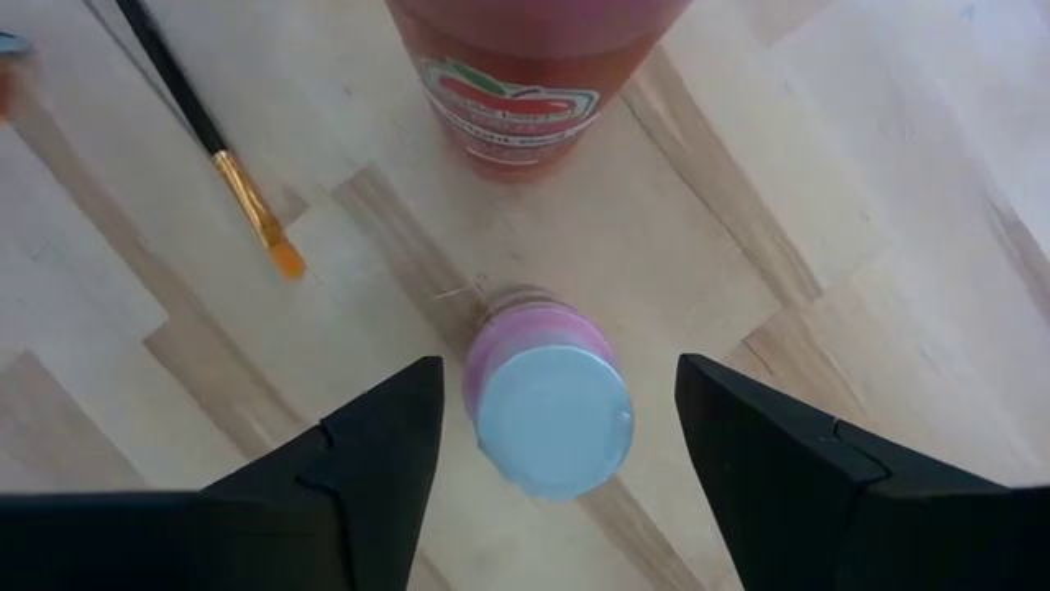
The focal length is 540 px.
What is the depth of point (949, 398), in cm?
19.9
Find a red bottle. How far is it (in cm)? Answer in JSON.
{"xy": [527, 63], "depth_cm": 6.6}
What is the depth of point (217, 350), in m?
0.183
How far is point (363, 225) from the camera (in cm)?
18.2
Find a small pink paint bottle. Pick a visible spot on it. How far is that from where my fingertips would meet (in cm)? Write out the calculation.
Where the fingertips would meet: pixel (574, 382), depth: about 10.9 cm
Small pink paint bottle: pixel (545, 391), depth: about 8.8 cm
Ahead = object depth - fingertip depth = 8.8 - 10.9 = -2.1 cm
Right of the fingertips: about -0.7 cm
Down from the fingertips: about -0.2 cm
Distance = sqrt(ahead^2 + right^2 + down^2) = sqrt((-2.1)^2 + (-0.7)^2 + (-0.2)^2) = 2.2 cm
